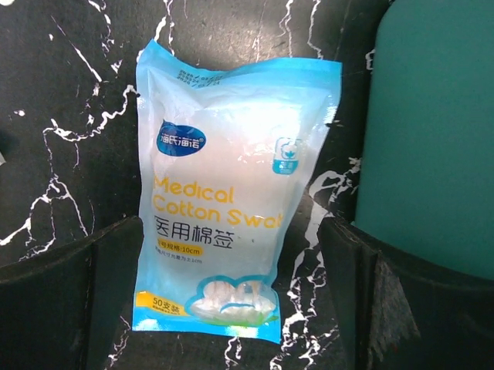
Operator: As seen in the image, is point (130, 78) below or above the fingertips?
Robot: Above.
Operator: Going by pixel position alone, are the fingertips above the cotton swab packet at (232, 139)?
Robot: No.
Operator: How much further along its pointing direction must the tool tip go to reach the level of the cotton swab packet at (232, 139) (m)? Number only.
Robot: 0.020
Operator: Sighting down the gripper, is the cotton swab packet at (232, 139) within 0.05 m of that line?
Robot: Yes.
